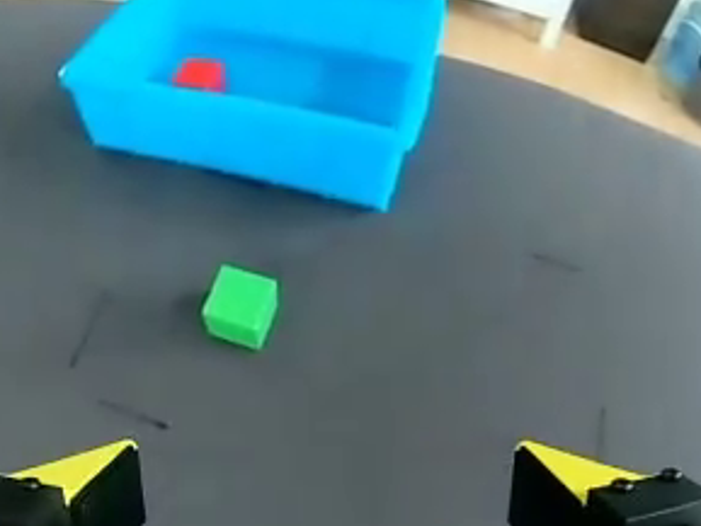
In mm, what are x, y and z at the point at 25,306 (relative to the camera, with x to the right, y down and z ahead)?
(-199, 26, 269)

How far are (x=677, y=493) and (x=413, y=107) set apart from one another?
0.814 ft

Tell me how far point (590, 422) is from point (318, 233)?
0.655 ft

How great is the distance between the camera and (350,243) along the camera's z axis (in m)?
0.31

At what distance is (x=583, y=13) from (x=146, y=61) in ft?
6.00

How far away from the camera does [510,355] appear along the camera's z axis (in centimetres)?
28.4

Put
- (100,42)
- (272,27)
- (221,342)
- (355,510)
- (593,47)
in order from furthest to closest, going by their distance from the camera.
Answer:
(593,47) → (272,27) → (100,42) → (221,342) → (355,510)

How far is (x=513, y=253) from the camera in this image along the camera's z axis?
1.049ft

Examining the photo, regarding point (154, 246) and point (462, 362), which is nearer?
point (462, 362)

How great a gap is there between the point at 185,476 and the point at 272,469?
0.04m

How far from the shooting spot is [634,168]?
1.223 ft

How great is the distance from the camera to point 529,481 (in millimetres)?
100

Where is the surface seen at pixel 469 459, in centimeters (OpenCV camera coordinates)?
(6.3, 10.3, 25.2)

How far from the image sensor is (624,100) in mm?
1559

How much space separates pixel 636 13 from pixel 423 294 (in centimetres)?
188.0

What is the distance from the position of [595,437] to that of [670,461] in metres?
0.06

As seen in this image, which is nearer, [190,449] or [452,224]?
[190,449]

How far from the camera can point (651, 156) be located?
0.38 m

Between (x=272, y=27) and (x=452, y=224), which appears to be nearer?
(x=452, y=224)

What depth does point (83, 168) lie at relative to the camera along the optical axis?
325 mm

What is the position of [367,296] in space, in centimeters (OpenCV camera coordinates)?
(1.0, 2.0, 29.6)

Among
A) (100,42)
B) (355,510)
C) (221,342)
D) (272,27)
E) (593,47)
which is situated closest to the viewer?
(355,510)

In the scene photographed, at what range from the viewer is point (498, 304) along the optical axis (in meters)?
0.30
